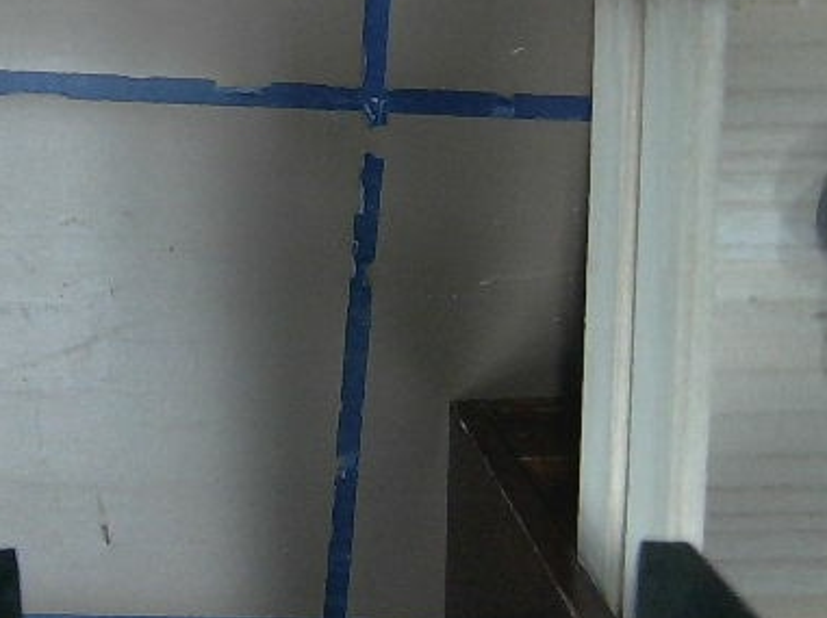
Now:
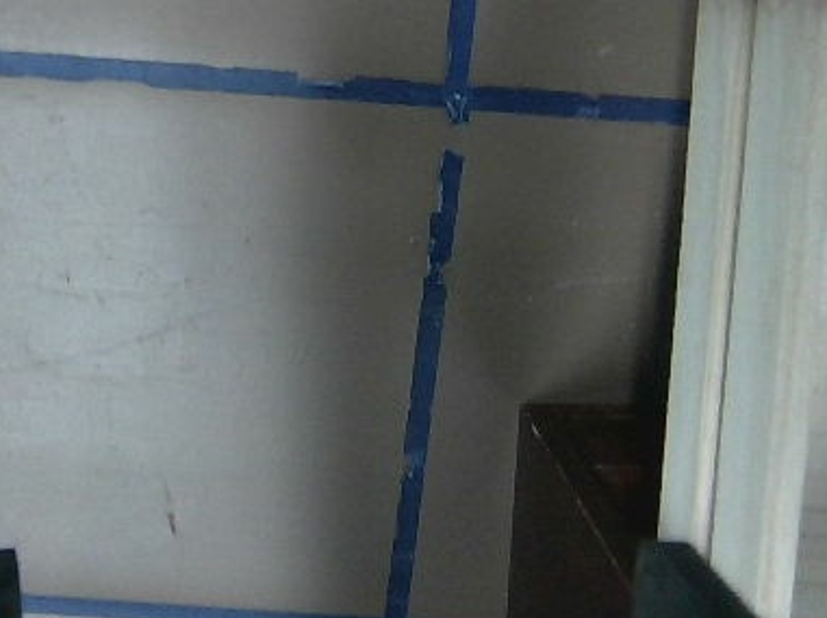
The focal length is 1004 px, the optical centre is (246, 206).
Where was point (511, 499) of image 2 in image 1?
[442, 496]
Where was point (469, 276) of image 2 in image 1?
[394, 276]
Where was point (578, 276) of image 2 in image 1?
[500, 273]
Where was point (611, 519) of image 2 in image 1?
[534, 512]
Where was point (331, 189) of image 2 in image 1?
[253, 195]
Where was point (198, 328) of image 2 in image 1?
[125, 338]
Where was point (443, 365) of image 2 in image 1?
[371, 366]
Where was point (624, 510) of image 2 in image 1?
[547, 503]
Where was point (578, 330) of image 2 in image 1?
[502, 326]
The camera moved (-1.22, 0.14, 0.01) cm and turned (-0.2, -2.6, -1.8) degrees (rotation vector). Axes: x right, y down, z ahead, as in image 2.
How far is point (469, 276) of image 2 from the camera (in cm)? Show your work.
Match in image 1: (394, 276)
Lens distortion: small
With the camera's turn undone = (394, 276) rotated by (0.2, 2.6, 1.8) degrees = (439, 278)
Shift in x = 439 − 469 = -30 px
Pixels from centre = 439 − 246 = 193 px
Depth = (focal length × move right − pixels from centre × move ahead) / shift = (1004 × (-1.22) − 193 × 0.01) / (-30) = (-1224.88 − 1.93) / (-30) = -1226.81 / (-30) = 40.9 cm
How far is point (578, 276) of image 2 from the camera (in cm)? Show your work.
Match in image 1: (500, 273)
Lens distortion: small
With the camera's turn undone = (500, 273) rotated by (0.2, 2.6, 1.8) degrees = (547, 279)
Shift in x = 547 − 578 = -31 px
Pixels from centre = 547 − 246 = 301 px
Depth = (focal length × move right − pixels from centre × move ahead) / shift = (1004 × (-1.22) − 301 × 0.01) / (-31) = (-1224.88 − 3.01) / (-31) = -1227.89 / (-31) = 39.6 cm
